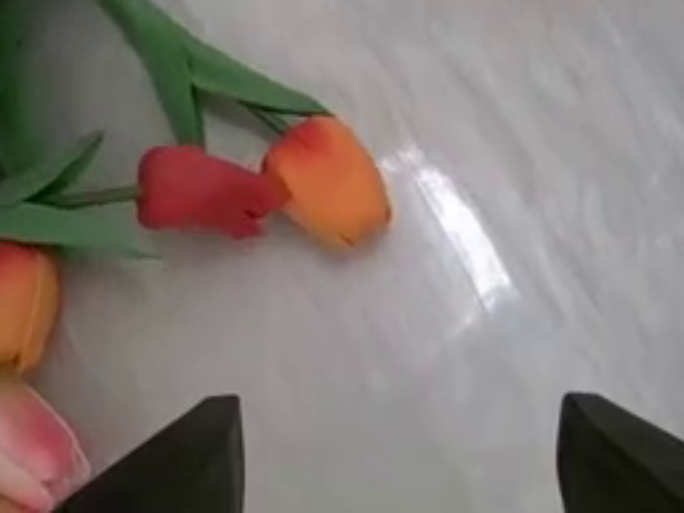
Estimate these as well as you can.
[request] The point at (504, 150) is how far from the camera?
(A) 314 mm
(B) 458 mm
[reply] (A) 314 mm
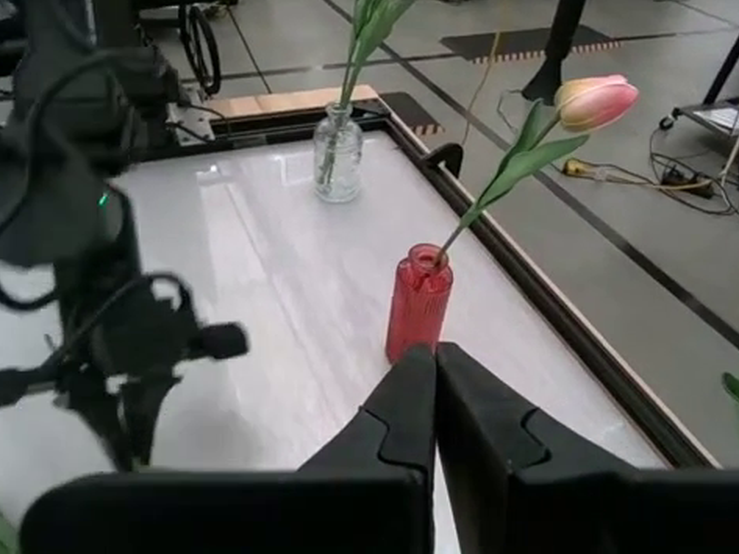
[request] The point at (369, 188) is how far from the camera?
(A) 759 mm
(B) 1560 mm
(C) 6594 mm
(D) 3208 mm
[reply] (A) 759 mm
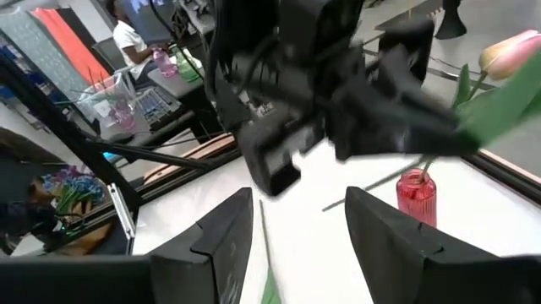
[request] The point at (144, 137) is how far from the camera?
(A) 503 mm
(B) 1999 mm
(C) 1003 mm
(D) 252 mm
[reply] (C) 1003 mm
